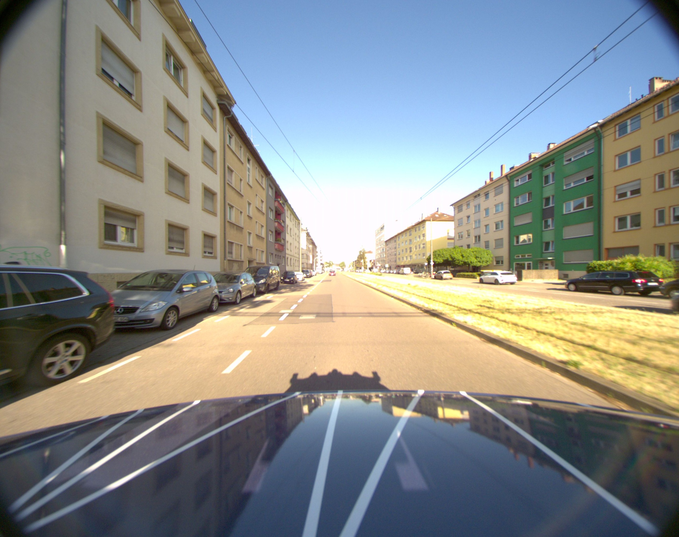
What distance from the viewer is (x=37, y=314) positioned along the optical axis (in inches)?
130

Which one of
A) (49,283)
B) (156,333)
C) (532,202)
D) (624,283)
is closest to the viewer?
(49,283)

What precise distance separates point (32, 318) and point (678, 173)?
116ft

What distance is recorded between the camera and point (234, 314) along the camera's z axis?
9.31 m

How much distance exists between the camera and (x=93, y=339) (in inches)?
156

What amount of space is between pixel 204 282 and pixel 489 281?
2755cm

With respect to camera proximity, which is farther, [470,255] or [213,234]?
[470,255]

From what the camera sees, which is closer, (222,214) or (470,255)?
(222,214)

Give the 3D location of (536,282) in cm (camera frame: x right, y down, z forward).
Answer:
(2051, 116, 2504)

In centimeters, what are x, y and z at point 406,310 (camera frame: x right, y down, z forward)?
(244, 147, 886)

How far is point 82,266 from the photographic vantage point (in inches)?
320

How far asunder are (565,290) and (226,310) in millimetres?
22936

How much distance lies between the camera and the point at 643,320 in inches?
245

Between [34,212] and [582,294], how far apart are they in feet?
85.0

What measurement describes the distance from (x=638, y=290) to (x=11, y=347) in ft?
76.9

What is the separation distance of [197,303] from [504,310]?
9.98m

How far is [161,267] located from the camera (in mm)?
11901

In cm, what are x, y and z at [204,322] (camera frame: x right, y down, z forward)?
(-453, 170, 793)

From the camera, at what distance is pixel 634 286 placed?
1364 cm

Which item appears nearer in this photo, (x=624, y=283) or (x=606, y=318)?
(x=606, y=318)

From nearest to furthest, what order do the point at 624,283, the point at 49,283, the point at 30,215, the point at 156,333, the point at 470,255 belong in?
the point at 49,283 < the point at 156,333 < the point at 30,215 < the point at 624,283 < the point at 470,255

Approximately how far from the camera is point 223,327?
23.6ft

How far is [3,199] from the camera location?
6.17 metres
